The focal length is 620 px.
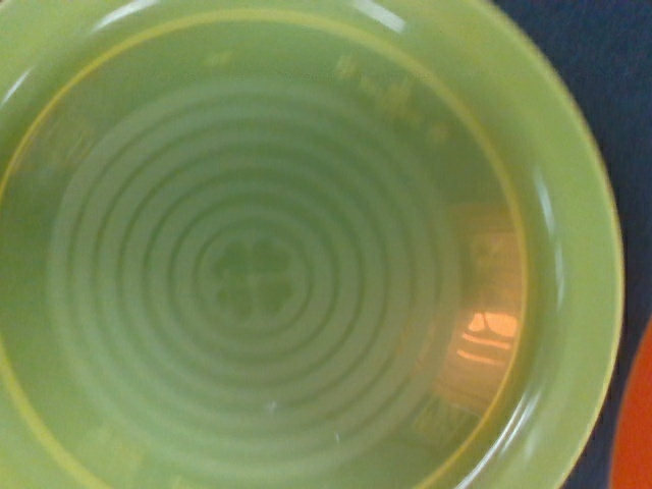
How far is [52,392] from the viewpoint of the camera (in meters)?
0.170

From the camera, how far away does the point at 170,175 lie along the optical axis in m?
0.168

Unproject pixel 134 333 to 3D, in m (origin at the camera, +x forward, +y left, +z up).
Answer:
(0.168, 0.052, -0.024)

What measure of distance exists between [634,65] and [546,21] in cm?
2.7

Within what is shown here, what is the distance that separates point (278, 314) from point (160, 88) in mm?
69

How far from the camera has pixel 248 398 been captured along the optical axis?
16.9 cm

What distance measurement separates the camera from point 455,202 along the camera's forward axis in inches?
6.59

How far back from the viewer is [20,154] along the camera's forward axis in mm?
169

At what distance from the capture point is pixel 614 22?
171 millimetres

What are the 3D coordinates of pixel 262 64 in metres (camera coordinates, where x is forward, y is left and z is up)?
(0.167, 0.017, 0.049)

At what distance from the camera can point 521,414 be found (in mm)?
163

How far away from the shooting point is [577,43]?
17.1cm

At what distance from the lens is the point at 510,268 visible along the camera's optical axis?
167mm

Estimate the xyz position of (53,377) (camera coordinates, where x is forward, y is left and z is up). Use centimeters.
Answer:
(17.0, 7.4, -3.6)

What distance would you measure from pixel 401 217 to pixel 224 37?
67 mm

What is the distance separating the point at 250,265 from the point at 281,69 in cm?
5.4

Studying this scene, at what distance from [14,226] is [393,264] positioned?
0.339ft
